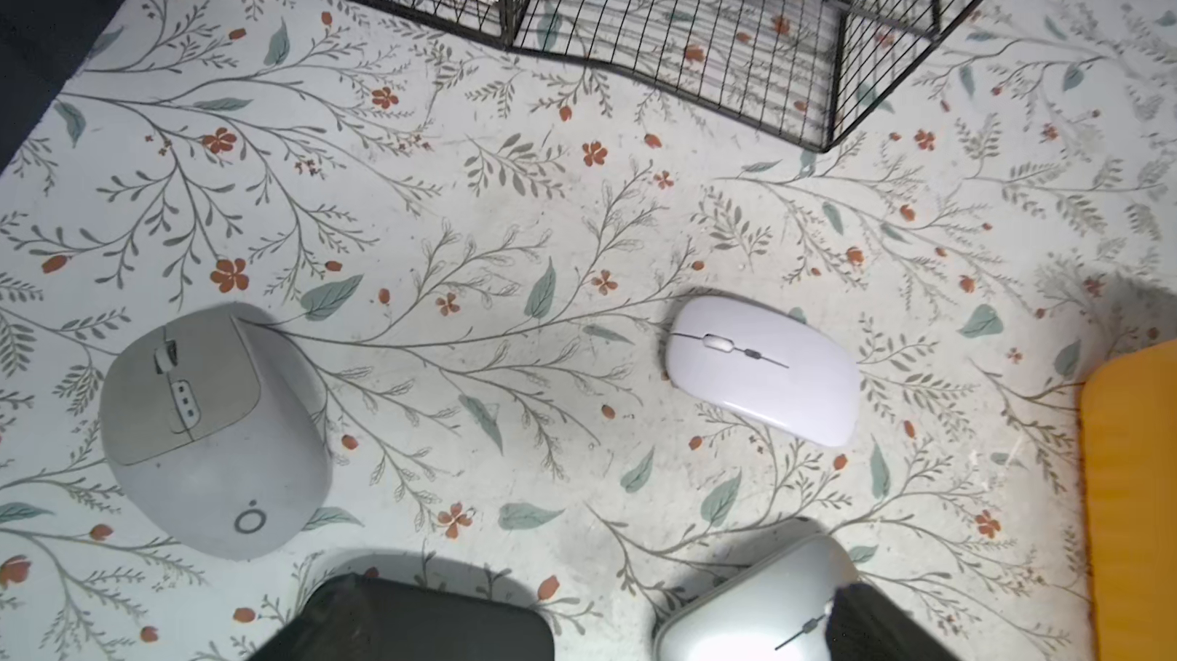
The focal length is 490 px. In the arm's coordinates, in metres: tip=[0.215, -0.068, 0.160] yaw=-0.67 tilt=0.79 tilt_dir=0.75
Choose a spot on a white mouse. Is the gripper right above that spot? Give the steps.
White mouse: pixel (212, 446)
Where the gripper would land: (546, 540)
Error right in the image ≈ -0.137 m
Error up in the image ≈ 0.037 m
Image right, in the arm's axes = (cos(yaw), sin(yaw)) = (cos(-0.67), sin(-0.67)) = (0.784, -0.621)
Image up, in the arm's axes = (-sin(yaw), cos(yaw)) = (0.621, 0.784)
Move = error right × image right + error up × image up = -0.137 × (0.784, -0.621) + 0.037 × (0.621, 0.784) = (-0.084, 0.114) m
Goal = tip + move = (0.215, -0.068) + (-0.084, 0.114) = (0.131, 0.046) m
Length of the move = √((-0.084)² + 0.114²) = 0.142 m
Lined up (within 0.02 m)? 0.142 ≥ 0.02, so no
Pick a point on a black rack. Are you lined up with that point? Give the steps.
Black rack: pixel (785, 43)
Where the gripper would land: (546, 540)
Error right in the image ≈ 0.158 m
Error up in the image ≈ 0.304 m
Image right, in the arm's axes = (cos(yaw), sin(yaw)) = (cos(-0.67), sin(-0.67)) = (0.784, -0.621)
Image up, in the arm's axes = (-sin(yaw), cos(yaw)) = (0.621, 0.784)
Move = error right × image right + error up × image up = 0.158 × (0.784, -0.621) + 0.304 × (0.621, 0.784) = (0.313, 0.140) m
Goal = tip + move = (0.215, -0.068) + (0.313, 0.140) = (0.528, 0.072) m
Length of the move = √(0.313² + 0.140²) = 0.343 m
Lined up (within 0.02 m)? 0.343 ≥ 0.02, so no
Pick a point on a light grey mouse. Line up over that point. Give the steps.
Light grey mouse: pixel (741, 652)
Where the gripper would land: (546, 540)
Error right in the image ≈ 0.086 m
Error up in the image ≈ -0.043 m
Image right, in the arm's axes = (cos(yaw), sin(yaw)) = (cos(-0.67), sin(-0.67)) = (0.784, -0.621)
Image up, in the arm's axes = (-sin(yaw), cos(yaw)) = (0.621, 0.784)
Move = error right × image right + error up × image up = 0.086 × (0.784, -0.621) + (-0.043) × (0.621, 0.784) = (0.041, -0.087) m
Goal = tip + move = (0.215, -0.068) + (0.041, -0.087) = (0.256, -0.155) m
Length of the move = √(0.041² + (-0.087)²) = 0.096 m
Lined up already (within 0.02 m)? 0.096 ≥ 0.02, so no
